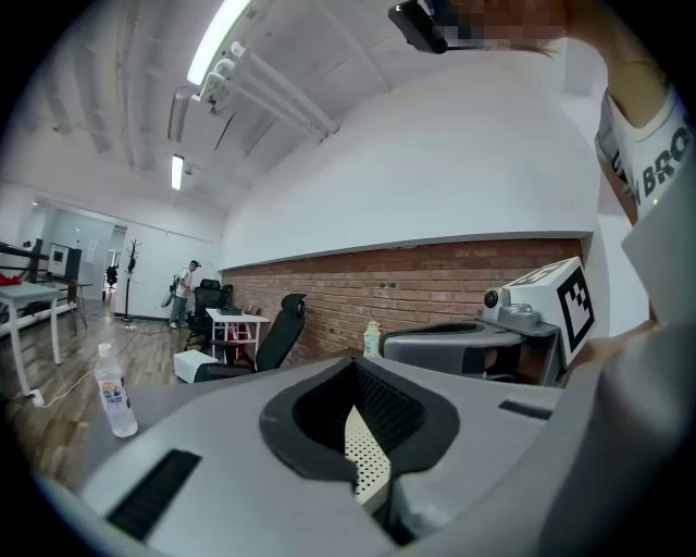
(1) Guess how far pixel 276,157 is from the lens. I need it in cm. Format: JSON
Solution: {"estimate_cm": 219.9}
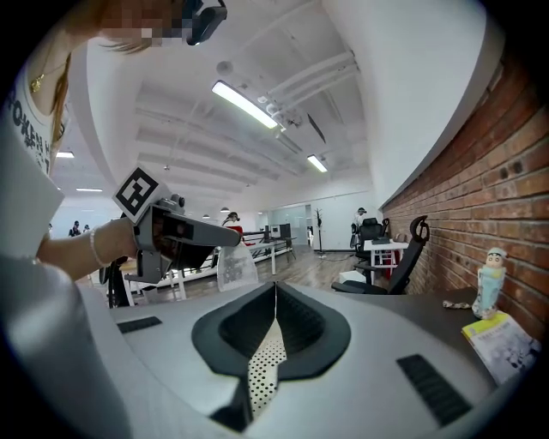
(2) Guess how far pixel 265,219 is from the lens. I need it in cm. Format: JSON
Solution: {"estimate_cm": 580.5}
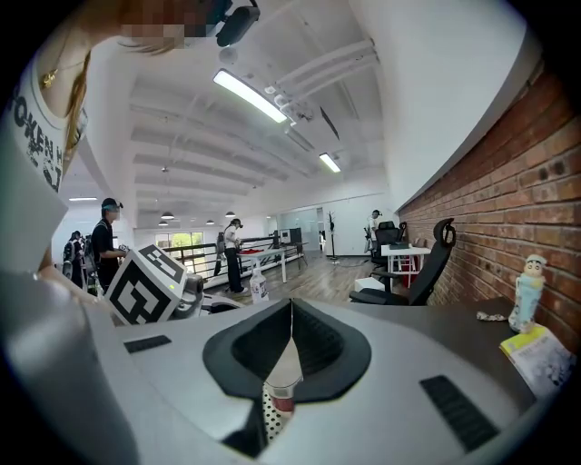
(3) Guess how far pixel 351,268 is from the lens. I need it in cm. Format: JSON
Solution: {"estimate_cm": 347.9}
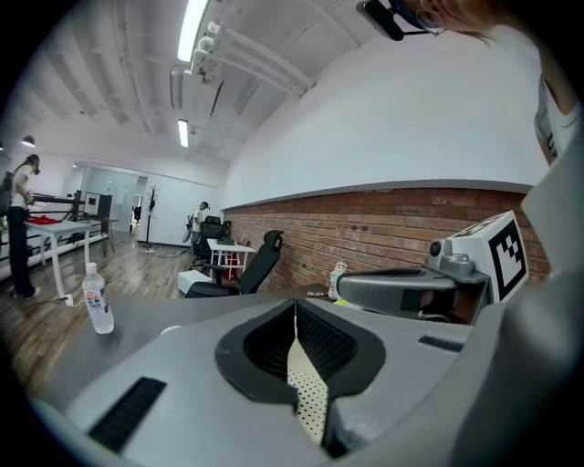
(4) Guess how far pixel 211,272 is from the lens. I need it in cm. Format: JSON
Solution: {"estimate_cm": 231.3}
